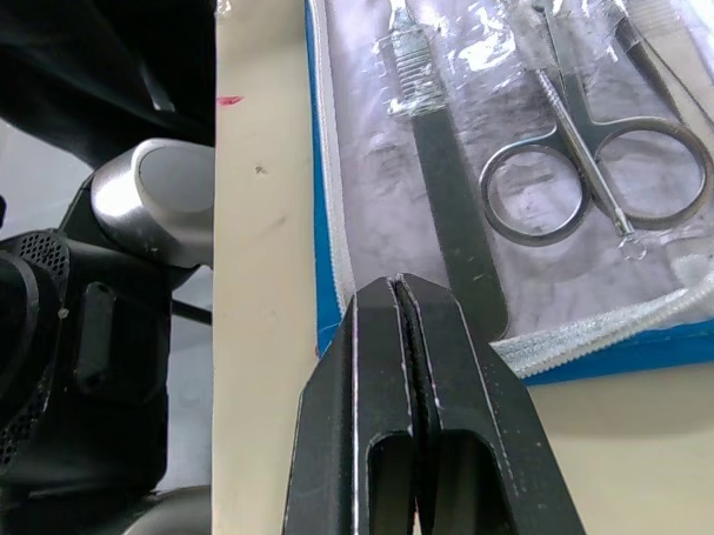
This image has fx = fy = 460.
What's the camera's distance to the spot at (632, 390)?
83 mm.
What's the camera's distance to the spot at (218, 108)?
144 mm.
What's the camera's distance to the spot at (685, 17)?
102 mm.
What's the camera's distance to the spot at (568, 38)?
115 mm.
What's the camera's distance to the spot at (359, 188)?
117 mm.
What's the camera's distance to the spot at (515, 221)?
104 mm.
